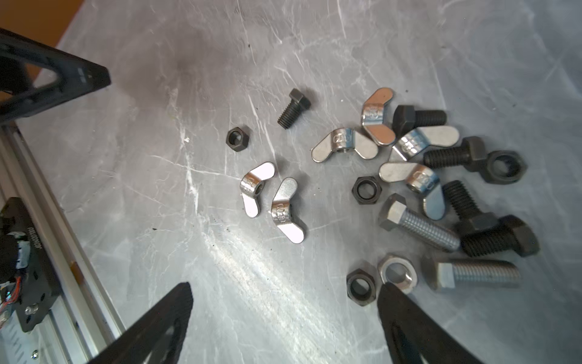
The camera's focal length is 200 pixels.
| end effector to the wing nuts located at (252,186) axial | 10.7 cm |
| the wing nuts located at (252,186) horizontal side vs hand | Left |
